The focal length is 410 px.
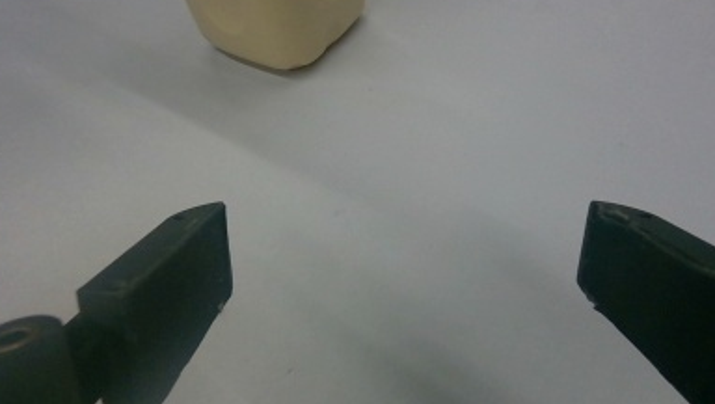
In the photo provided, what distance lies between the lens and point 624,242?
0.249 feet

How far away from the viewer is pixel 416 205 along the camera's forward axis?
171 millimetres

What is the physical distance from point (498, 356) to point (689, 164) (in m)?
0.120

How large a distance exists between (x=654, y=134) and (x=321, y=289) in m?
0.162

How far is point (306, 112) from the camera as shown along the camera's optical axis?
21.0 centimetres

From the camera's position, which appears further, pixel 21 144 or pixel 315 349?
pixel 21 144

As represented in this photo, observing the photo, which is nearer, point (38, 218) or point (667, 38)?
point (38, 218)

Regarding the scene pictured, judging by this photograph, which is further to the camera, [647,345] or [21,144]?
[21,144]

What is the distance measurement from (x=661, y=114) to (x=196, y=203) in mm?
219

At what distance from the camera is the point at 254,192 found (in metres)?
0.185

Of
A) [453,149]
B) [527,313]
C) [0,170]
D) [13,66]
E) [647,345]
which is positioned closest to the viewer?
[647,345]

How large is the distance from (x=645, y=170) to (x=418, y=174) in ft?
0.315

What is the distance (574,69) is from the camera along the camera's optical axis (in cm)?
20.6

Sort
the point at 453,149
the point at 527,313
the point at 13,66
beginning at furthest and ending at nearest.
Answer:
the point at 13,66 → the point at 453,149 → the point at 527,313

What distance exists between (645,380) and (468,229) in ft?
0.244

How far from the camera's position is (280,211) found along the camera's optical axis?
177 mm

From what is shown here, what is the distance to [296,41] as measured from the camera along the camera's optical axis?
20.7cm

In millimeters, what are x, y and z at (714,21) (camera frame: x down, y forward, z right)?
(-99, 215, 196)

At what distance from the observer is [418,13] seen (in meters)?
0.249

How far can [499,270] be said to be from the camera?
151 millimetres

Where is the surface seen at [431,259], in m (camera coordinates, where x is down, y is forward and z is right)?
(0.022, 0.157, 0.029)

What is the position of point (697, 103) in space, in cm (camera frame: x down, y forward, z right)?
(-4.7, 18.5, 16.0)

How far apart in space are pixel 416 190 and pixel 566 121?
0.267 ft
